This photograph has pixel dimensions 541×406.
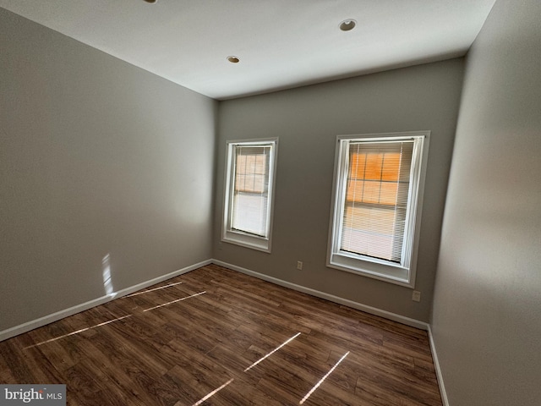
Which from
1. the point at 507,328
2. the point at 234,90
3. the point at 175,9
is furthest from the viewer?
the point at 234,90

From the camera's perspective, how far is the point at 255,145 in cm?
345

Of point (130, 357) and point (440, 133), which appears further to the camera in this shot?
point (440, 133)

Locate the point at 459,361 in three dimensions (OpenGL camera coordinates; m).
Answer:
(1.18, -0.99, -1.36)

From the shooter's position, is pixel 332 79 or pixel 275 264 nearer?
pixel 332 79

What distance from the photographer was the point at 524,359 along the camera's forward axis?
0.79 metres

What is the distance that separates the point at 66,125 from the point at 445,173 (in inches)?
147

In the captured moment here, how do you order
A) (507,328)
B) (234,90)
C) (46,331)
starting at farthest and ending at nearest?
(234,90)
(46,331)
(507,328)

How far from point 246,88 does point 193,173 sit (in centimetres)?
148

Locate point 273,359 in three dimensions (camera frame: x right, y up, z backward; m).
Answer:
(0.02, -1.31, -1.83)

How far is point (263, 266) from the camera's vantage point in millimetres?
3326

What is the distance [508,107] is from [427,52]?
4.37ft

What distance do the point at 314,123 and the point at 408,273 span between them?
2071 mm

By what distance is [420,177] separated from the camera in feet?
7.46

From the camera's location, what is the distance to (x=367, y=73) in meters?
2.47

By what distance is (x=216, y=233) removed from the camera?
151 inches

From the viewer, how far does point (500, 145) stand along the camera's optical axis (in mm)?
1163

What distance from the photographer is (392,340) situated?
2141 millimetres

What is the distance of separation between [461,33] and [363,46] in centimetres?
74

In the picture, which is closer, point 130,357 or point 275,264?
point 130,357

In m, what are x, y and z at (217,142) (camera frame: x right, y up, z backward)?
(-0.90, 1.03, -3.71)

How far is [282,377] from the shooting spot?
5.43 feet

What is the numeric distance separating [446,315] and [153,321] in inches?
104
